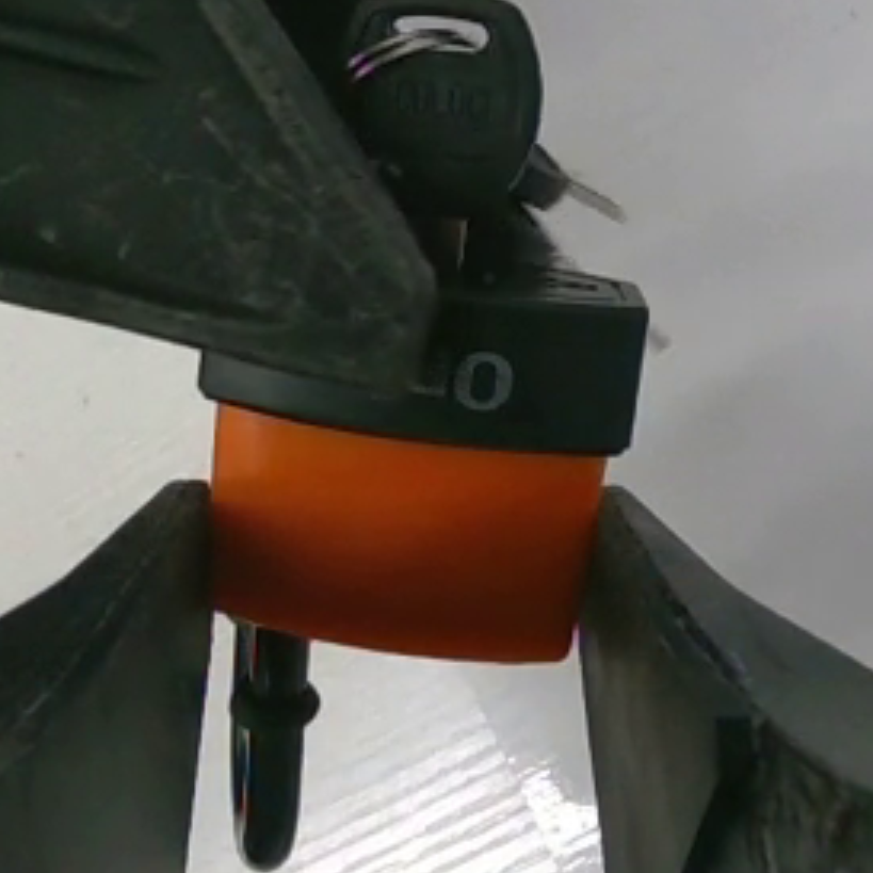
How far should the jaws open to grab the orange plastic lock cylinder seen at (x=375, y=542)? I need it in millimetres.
23 millimetres
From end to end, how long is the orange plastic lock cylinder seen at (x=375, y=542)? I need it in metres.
0.040 metres
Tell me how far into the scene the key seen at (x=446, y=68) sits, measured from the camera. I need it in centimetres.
12.3 centimetres
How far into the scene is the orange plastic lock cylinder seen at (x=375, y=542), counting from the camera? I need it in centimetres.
13.2 centimetres
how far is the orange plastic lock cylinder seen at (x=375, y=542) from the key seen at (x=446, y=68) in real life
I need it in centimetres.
4.9 centimetres
